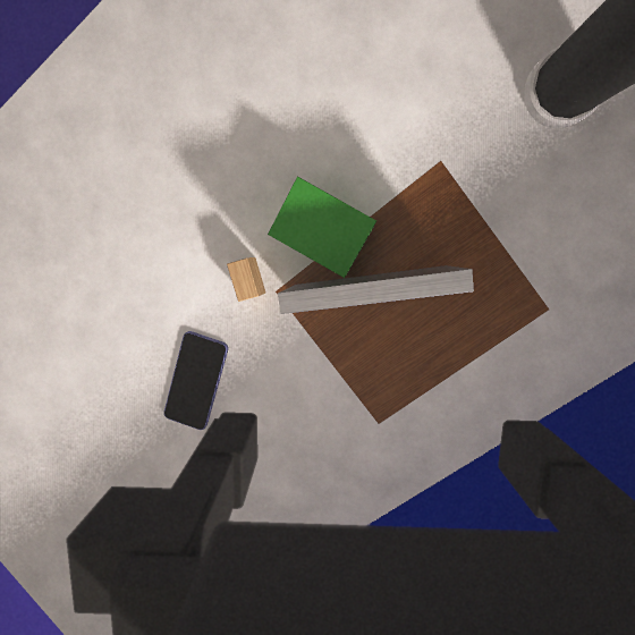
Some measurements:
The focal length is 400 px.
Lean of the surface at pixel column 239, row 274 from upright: 90 degrees
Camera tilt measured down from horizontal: 79 degrees
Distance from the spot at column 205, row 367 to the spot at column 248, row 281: 15.9 cm
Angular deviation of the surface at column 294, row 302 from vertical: 90 degrees
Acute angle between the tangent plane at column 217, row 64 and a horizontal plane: 0 degrees
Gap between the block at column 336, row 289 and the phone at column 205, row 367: 12.7 cm
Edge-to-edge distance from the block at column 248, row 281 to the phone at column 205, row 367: 7.6 cm
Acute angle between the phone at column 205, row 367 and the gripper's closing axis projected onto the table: 74 degrees
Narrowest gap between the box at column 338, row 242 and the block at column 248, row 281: 4.5 cm
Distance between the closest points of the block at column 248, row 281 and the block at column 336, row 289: 4.5 cm
